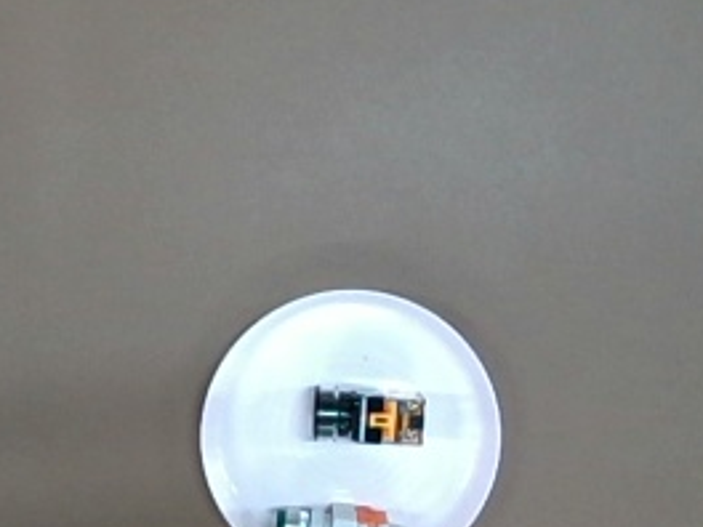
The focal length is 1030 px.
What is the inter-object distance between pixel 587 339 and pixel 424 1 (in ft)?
0.758

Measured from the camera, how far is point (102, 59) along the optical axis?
2.090 ft

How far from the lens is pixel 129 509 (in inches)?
25.30

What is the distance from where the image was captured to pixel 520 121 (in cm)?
65.6

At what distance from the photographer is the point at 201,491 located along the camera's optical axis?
64.6 centimetres

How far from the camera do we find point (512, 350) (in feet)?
2.161

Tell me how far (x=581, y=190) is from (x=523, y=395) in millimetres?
132

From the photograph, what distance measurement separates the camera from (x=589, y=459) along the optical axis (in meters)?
0.663

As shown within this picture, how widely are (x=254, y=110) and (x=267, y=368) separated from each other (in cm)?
16.0

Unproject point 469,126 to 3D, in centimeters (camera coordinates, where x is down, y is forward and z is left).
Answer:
(-8.3, 65.4, -7.1)

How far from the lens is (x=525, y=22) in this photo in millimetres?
655

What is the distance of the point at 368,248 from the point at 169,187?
0.130 metres

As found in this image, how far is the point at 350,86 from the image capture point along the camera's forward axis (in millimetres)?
648

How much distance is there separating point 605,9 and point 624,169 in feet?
0.317

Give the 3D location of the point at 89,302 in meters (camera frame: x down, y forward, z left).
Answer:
(0.024, 0.639, 0.166)

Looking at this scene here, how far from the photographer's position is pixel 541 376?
0.660m

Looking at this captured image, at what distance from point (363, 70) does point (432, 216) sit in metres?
0.099

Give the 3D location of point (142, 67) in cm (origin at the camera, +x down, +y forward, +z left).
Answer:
(-12.0, 63.9, 13.0)
